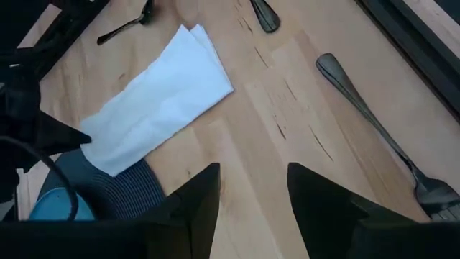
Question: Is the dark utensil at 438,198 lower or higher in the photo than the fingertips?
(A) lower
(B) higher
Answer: A

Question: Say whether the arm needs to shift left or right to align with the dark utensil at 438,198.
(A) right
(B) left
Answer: A

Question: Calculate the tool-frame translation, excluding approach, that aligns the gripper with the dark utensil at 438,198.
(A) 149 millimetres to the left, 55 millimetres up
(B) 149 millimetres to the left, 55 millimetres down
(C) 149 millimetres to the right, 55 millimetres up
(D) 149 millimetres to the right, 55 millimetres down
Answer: D

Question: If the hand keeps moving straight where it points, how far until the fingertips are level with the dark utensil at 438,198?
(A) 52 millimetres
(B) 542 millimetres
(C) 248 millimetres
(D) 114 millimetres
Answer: A

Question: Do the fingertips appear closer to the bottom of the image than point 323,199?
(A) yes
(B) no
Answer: B

